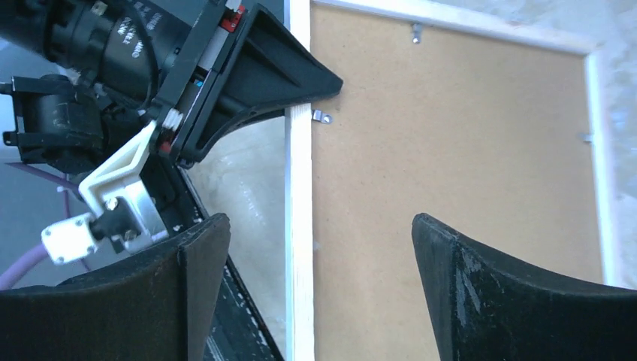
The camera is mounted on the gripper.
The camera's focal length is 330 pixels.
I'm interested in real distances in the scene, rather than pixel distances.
d(point column 336, row 343, point column 585, row 157) = 32.4 centimeters.
d(point column 581, row 146, point column 164, row 328) = 41.3 centimeters.
d(point column 196, row 338, point column 496, row 43) = 34.6 centimeters.
